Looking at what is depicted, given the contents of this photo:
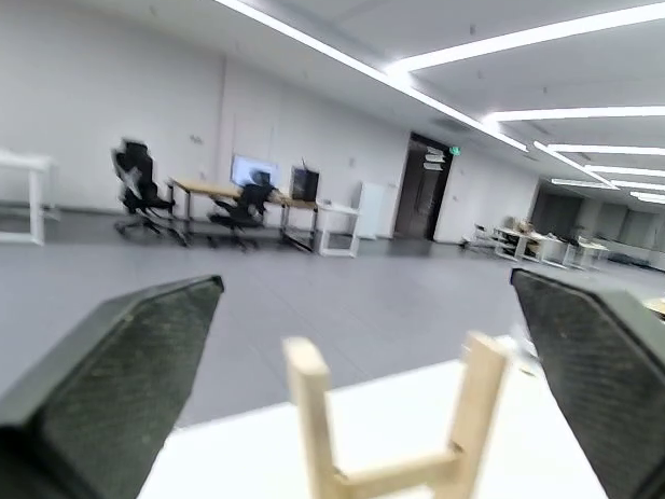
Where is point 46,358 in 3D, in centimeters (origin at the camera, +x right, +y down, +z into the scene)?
(-4.6, 1.8, 5.4)

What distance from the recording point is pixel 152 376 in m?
0.07

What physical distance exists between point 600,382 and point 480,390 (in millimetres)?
189

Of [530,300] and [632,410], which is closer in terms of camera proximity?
[632,410]

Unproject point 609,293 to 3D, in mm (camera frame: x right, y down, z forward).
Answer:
(55, 9, 62)

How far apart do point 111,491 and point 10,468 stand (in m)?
0.02

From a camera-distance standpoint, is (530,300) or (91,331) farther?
(530,300)

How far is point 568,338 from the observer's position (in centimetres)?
6.7

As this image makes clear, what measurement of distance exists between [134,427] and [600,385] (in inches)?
3.43

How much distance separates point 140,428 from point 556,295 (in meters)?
0.09

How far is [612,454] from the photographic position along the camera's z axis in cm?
5.4

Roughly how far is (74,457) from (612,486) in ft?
0.29

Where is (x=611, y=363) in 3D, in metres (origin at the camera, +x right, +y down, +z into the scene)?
(0.050, 0.021, 0.055)

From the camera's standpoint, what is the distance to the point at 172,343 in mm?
74

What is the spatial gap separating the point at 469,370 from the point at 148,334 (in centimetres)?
22.6

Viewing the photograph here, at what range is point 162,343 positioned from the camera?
0.07 m

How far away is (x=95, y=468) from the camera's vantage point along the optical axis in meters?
0.05

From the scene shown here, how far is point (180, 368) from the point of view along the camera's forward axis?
0.250ft

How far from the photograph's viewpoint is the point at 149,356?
0.07 metres

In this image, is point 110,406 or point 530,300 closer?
point 110,406

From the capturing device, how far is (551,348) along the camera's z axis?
7.3 cm
